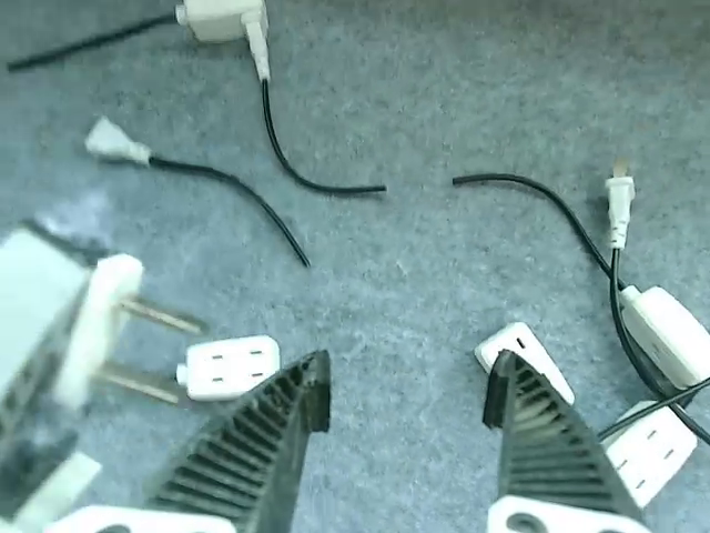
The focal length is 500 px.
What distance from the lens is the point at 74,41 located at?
0.37m

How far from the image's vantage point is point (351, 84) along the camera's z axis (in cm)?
33.8

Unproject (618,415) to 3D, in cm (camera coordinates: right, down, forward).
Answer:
(13.5, 8.0, 27.3)

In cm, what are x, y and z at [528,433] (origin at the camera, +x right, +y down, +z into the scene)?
(3.1, 3.2, 9.7)

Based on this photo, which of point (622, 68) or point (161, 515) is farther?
point (622, 68)

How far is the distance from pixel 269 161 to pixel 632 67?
24.1 cm

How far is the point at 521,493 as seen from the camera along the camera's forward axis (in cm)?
8.3

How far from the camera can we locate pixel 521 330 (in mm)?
268

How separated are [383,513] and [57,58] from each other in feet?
1.26

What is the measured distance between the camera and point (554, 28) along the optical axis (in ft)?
1.09

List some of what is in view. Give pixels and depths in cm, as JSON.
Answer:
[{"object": "white outlet socket", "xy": [227, 368], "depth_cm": 27.7}]

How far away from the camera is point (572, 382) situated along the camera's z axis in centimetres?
27.9

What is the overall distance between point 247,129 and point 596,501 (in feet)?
1.02

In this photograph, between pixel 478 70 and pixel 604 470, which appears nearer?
pixel 604 470

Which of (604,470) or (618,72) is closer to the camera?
(604,470)

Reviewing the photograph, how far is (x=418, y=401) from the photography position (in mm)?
282

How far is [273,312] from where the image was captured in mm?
303

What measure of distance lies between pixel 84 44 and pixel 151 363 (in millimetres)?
242
